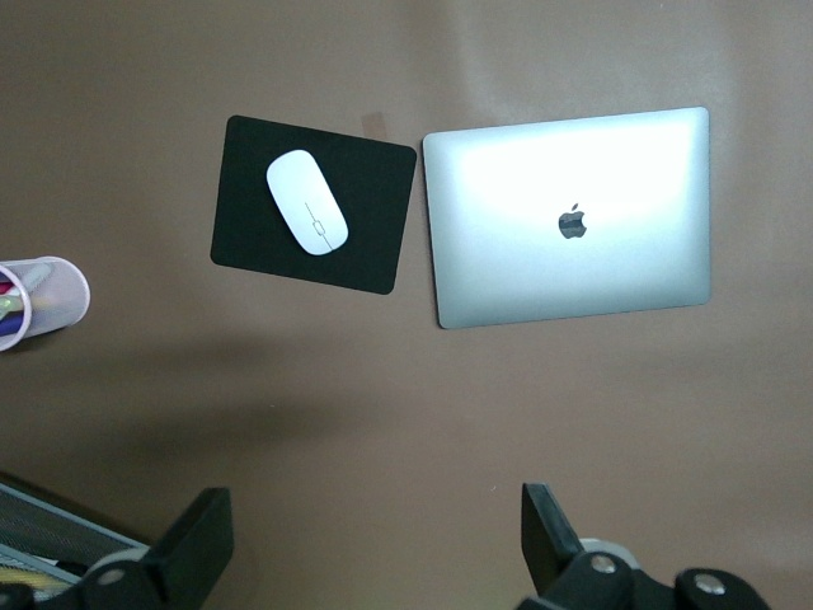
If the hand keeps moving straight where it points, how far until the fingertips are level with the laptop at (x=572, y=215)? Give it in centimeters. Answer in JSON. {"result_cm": 38.0}
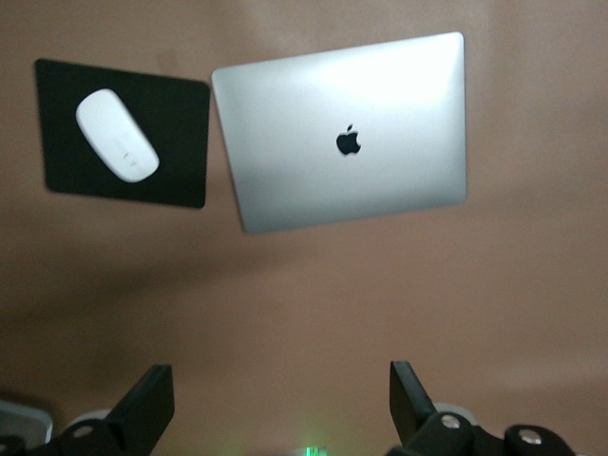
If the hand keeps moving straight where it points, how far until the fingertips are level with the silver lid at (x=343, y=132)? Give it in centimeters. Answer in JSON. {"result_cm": 31.4}
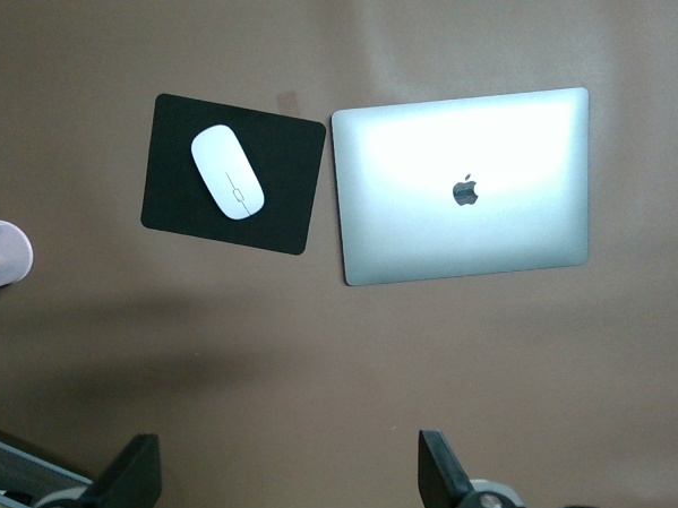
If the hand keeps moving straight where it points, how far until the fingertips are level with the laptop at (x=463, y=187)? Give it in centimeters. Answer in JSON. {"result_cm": 37.8}
